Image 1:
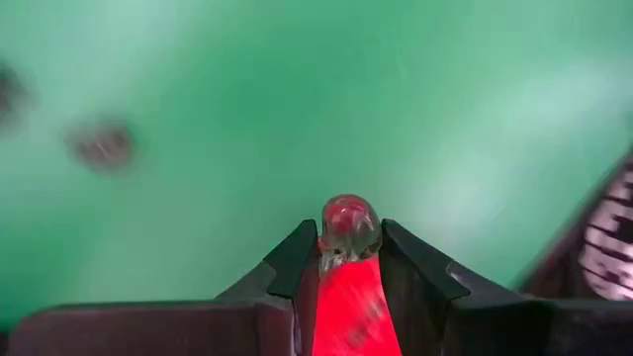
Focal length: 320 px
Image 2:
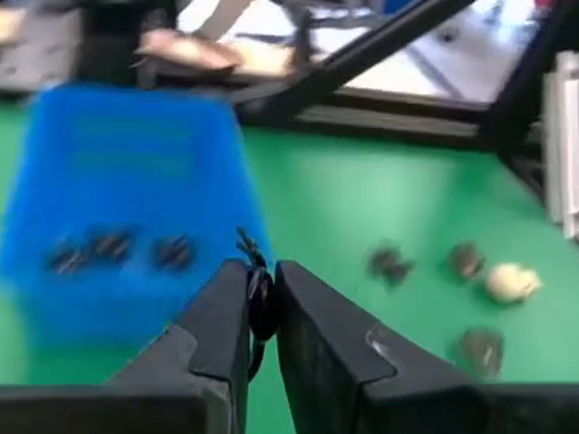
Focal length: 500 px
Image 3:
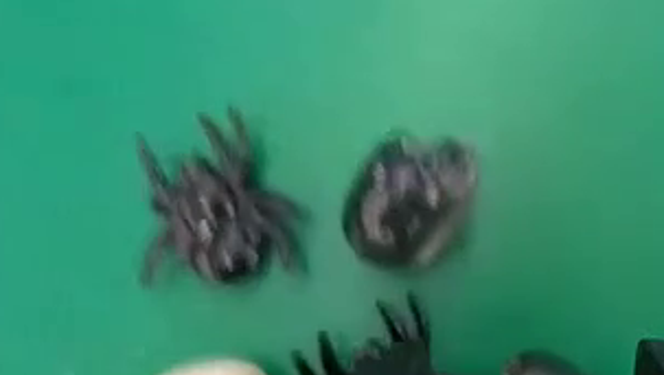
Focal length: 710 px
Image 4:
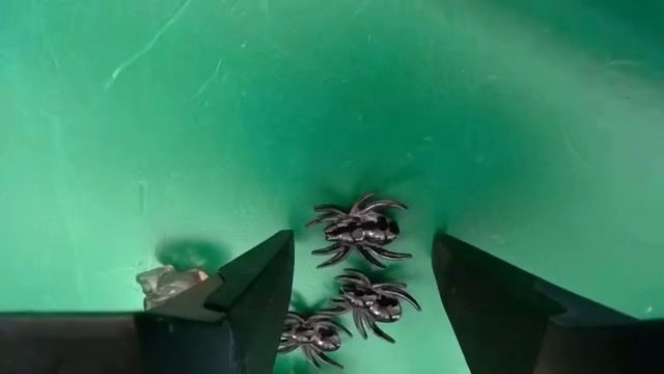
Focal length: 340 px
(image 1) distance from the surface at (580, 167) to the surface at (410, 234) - 0.310 meters.
